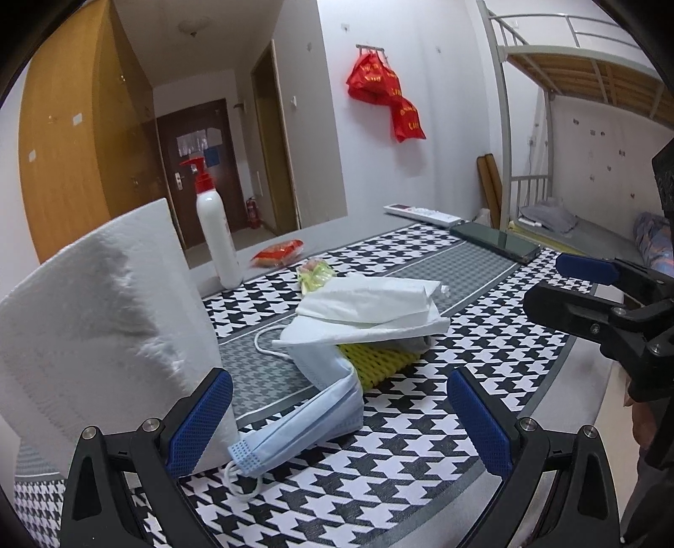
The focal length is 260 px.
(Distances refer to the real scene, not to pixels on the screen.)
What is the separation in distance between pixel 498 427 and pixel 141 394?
5.86 inches

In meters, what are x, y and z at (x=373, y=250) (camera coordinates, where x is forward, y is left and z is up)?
(0.413, -0.055, 0.069)

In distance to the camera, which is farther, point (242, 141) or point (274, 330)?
point (242, 141)

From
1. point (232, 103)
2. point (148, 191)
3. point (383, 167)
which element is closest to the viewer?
point (383, 167)

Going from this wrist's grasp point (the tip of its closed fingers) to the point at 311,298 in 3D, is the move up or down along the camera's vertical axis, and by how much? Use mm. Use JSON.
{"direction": "up", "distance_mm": 30}

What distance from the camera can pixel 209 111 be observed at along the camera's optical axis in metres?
2.625

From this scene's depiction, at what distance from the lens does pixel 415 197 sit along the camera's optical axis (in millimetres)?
1611

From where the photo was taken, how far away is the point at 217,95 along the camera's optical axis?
8.404 ft

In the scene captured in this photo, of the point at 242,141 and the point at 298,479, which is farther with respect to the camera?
the point at 242,141

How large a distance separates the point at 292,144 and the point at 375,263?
1.780 metres

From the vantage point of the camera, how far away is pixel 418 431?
0.495ft

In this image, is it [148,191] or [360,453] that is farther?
[148,191]

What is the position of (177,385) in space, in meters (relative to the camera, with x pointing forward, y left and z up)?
(0.101, 0.077, -0.044)

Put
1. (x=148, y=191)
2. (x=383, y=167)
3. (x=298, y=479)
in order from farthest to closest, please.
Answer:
(x=148, y=191), (x=383, y=167), (x=298, y=479)

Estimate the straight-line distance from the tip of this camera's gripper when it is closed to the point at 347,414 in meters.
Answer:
0.040

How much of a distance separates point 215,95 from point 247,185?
151.8 cm

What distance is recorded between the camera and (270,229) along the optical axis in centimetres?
324.1

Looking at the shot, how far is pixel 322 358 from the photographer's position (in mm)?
169

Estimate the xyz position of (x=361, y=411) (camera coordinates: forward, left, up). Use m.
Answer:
(0.154, -0.014, -0.075)

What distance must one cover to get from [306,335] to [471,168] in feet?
7.341

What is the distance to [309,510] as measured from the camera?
112mm

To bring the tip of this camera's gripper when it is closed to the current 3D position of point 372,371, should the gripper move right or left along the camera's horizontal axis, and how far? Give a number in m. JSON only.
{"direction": "right", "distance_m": 0.026}

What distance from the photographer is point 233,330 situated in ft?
0.908

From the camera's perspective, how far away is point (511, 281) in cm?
28.4

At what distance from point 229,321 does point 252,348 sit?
67 millimetres

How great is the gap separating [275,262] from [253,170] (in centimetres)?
323.8

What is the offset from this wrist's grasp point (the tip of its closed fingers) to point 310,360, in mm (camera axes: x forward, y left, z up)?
(50, 20, -13)
